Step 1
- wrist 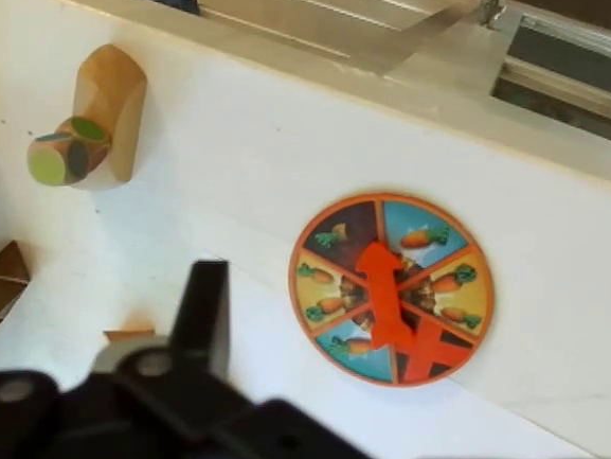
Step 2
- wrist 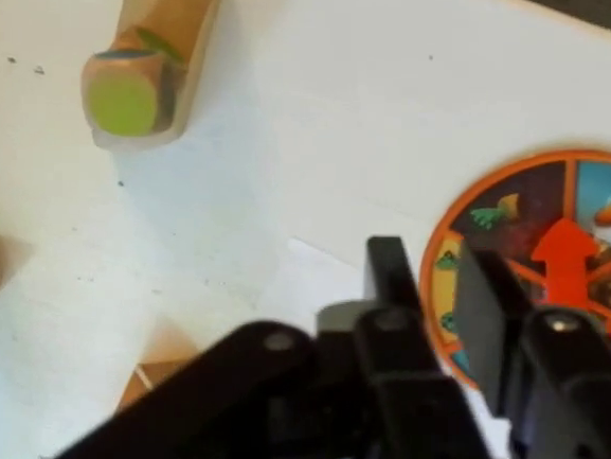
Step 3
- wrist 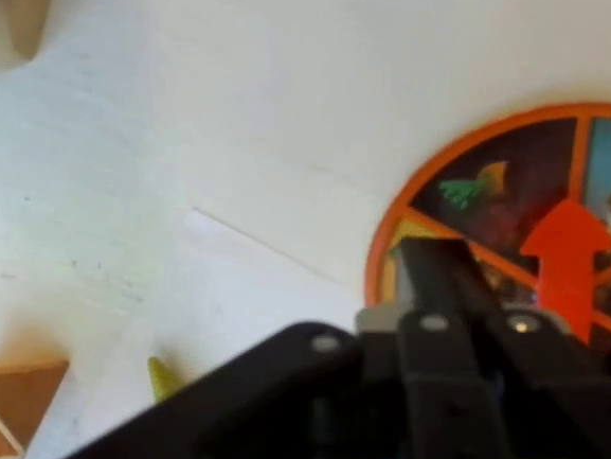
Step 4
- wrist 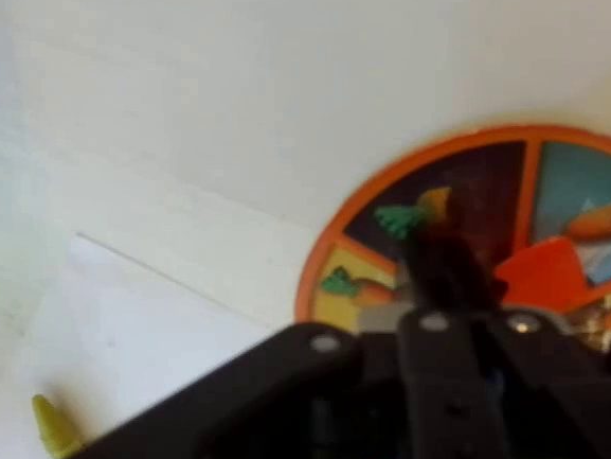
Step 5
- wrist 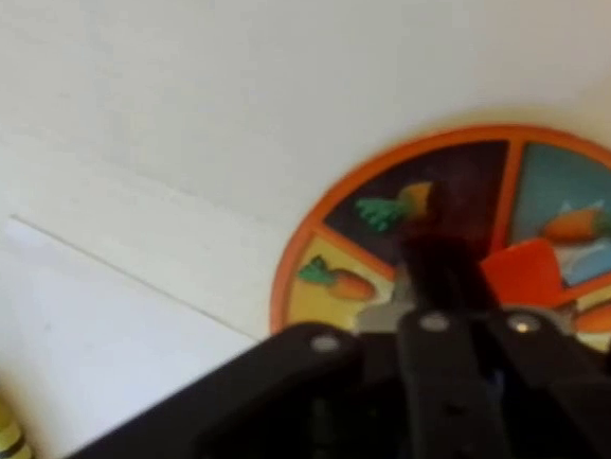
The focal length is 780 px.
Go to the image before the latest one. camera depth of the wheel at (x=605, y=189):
0.164 metres
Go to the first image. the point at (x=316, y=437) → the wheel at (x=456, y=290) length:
0.270 metres
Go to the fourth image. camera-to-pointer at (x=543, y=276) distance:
0.171 metres
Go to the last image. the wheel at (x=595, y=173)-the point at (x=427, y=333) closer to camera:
the point at (x=427, y=333)
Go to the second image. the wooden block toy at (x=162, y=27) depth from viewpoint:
0.217 metres
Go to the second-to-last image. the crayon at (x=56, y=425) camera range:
0.184 metres
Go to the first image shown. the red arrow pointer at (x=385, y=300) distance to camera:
0.359 metres
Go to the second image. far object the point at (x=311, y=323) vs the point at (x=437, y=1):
the point at (x=311, y=323)
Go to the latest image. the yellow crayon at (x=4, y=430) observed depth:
0.185 metres
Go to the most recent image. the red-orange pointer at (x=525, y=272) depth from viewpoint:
0.171 metres
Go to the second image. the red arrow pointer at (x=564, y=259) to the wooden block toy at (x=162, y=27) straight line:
0.147 metres
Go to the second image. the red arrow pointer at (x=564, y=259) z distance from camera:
0.257 metres
